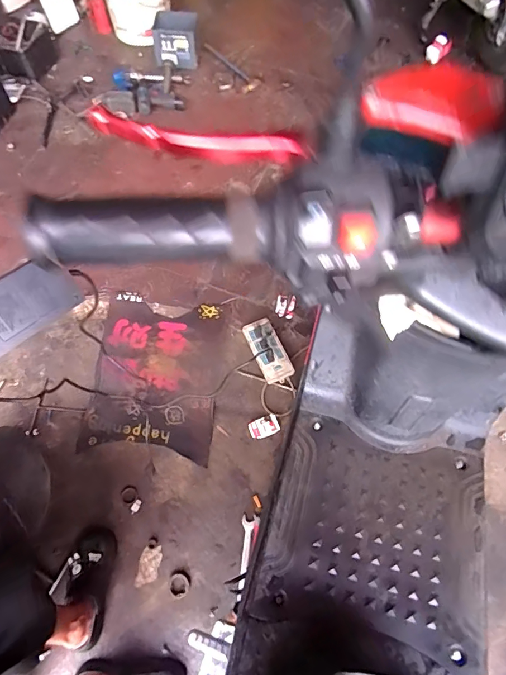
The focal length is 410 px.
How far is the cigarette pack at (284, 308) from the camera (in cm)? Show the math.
Edge pixels: (287, 295), (287, 319)
Actual span ~ 7.3 cm
Apparent span = 319 - 295 = 24 px
Distance from the camera = focal length * actual span / apparent span = 410 * 7.3 / 24 = 124.7 cm
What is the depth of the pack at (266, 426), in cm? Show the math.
Edge pixels: (249, 433), (278, 421)
Actual span ~ 8.8 cm
Apparent span = sqrt((278 - 249)**2 + (433 - 421)**2) = 31 px
Distance from the camera = focal length * actual span / apparent span = 410 * 8.8 / 31 = 116.4 cm
